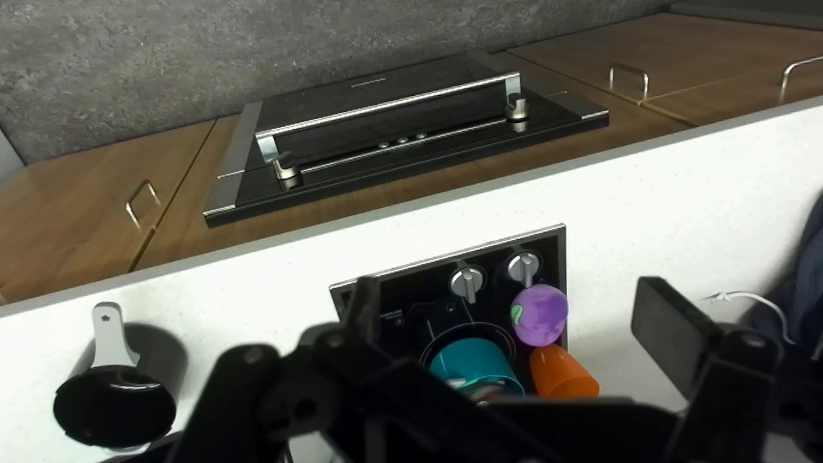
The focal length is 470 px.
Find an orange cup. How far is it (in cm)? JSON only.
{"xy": [564, 381], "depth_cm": 59.8}
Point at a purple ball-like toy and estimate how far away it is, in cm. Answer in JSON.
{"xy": [541, 303], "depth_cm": 56.4}
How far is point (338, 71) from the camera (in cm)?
126.3
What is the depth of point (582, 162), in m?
0.55
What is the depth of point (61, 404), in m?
0.47
